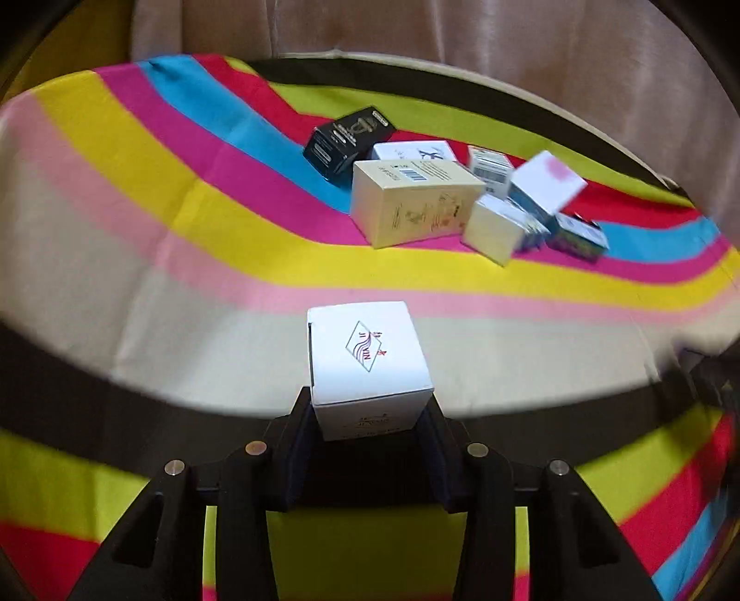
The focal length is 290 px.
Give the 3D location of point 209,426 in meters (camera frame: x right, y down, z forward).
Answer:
(-0.080, 0.056, 0.122)

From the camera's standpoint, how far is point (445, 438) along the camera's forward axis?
0.267ft

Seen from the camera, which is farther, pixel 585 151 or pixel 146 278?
pixel 585 151

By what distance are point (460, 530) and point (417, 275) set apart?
0.17 m

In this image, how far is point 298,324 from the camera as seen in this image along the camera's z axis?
0.17 meters

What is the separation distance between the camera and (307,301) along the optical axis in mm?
180

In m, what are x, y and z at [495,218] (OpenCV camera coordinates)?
(0.107, -0.081, 0.211)

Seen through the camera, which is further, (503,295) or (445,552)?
(503,295)

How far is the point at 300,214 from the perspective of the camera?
21.5 cm

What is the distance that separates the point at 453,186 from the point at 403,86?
0.533ft

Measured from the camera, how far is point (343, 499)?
0.11 m

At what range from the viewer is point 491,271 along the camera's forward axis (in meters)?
0.22

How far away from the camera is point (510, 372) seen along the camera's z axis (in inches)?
6.29

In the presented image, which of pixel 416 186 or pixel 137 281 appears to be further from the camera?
pixel 416 186

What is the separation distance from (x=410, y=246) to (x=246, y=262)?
0.13 meters

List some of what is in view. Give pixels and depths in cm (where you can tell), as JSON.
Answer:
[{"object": "beige curtain", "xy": [462, 41]}, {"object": "cream box", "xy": [411, 205], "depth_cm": 20.3}, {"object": "small white cube box", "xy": [492, 228], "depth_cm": 21.7}, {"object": "black box", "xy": [349, 140]}]

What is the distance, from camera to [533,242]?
0.805ft

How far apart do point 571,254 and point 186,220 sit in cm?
36.3
